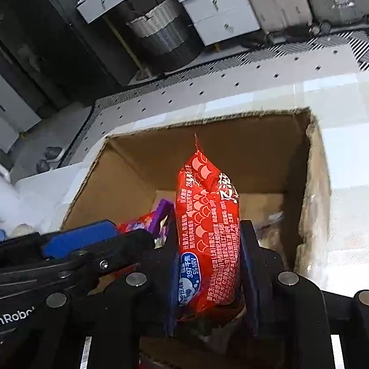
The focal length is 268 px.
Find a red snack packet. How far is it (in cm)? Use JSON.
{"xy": [208, 227], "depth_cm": 11.0}
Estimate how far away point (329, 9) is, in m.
1.18
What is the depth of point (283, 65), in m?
1.28
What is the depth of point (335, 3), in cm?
113.7
